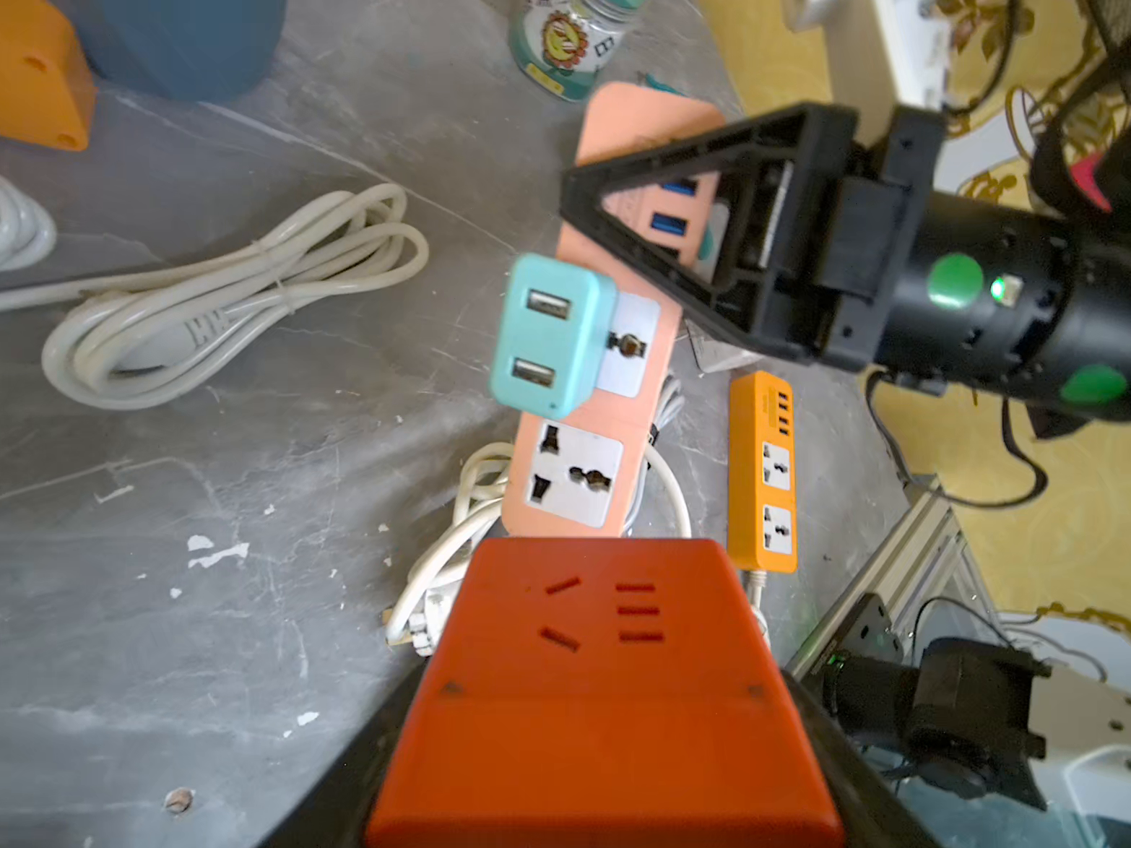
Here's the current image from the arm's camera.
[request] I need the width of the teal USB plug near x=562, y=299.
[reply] Around 3.3 centimetres.
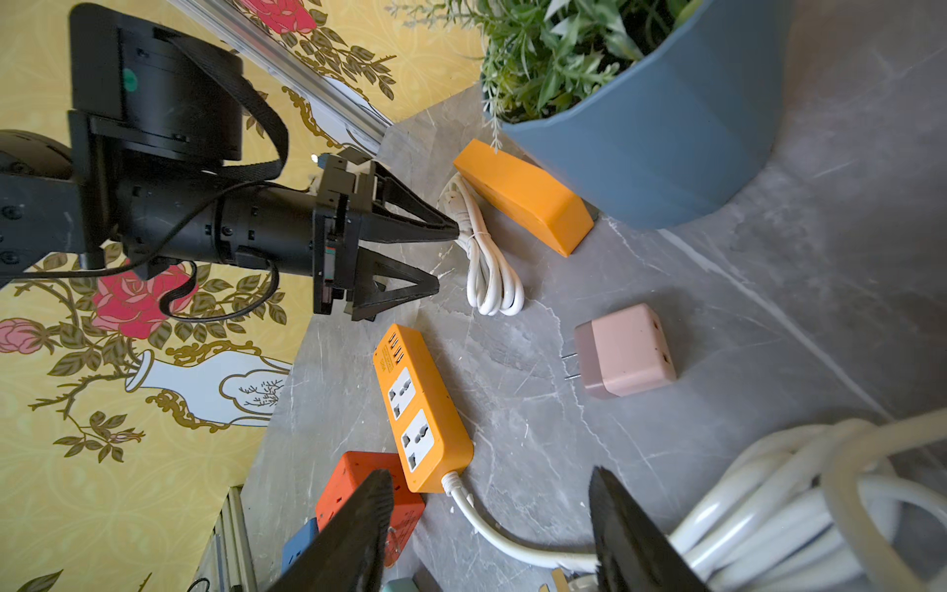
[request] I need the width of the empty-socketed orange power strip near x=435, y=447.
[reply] Around 6.0 centimetres.
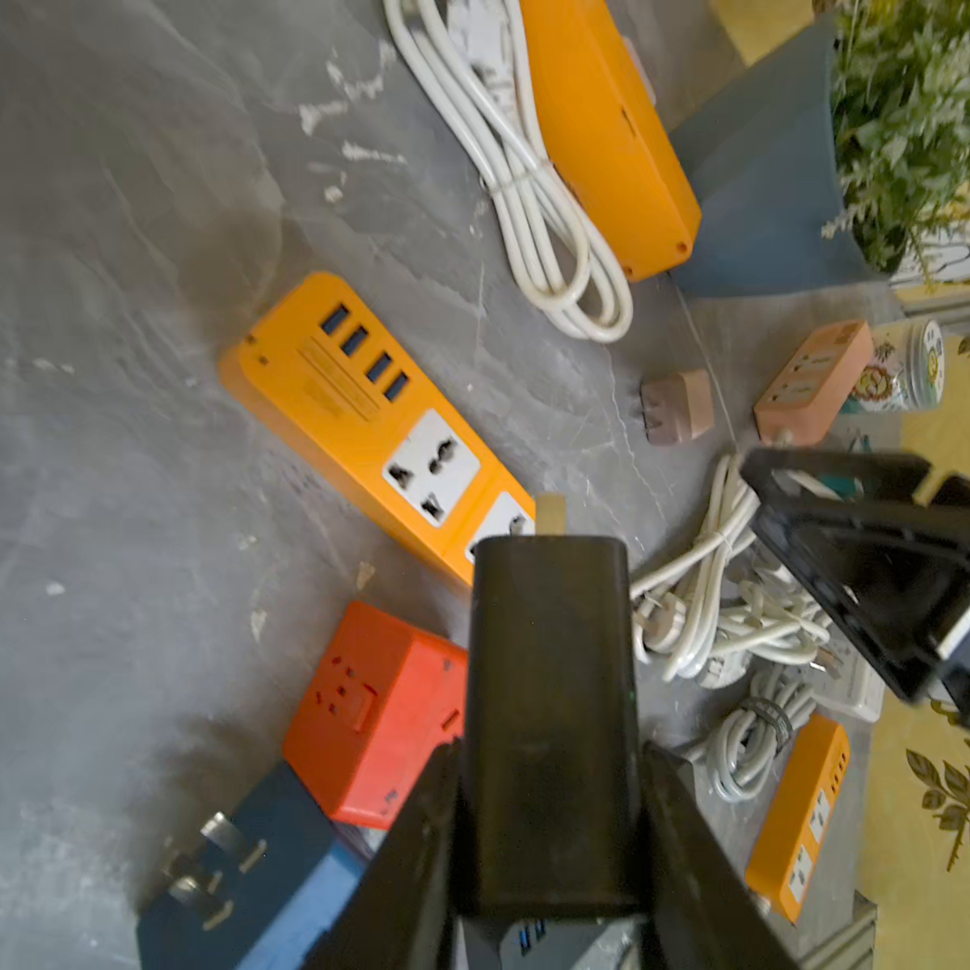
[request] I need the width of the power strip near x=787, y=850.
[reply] Around 5.8 centimetres.
